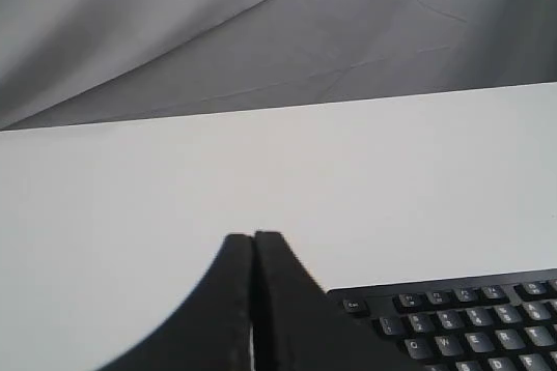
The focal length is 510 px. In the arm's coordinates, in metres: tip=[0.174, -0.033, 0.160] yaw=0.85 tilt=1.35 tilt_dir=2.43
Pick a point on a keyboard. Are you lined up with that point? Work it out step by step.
Keyboard: at (503, 335)
Where the gripper would land if lowered vertically: below the image
Error right in the image ≈ 0.149 m
Error up in the image ≈ 0.121 m
Image right, in the arm's axes = (cos(yaw), sin(yaw)) = (cos(0.85), sin(0.85)) = (0.660, 0.751)
Image up, in the arm's axes = (-sin(yaw), cos(yaw)) = (-0.751, 0.660)
Move = error right · image right + error up · image up = 0.149 · (0.660, 0.751) + 0.121 · (-0.751, 0.660) = (0.007, 0.192) m
Target = tip + move = (0.174, -0.033) + (0.007, 0.192) = (0.181, 0.159) m
Length of the move = √(0.007² + 0.192²) = 0.192 m
Lined up (within 0.02 m)? 0.192 ≥ 0.02, so no
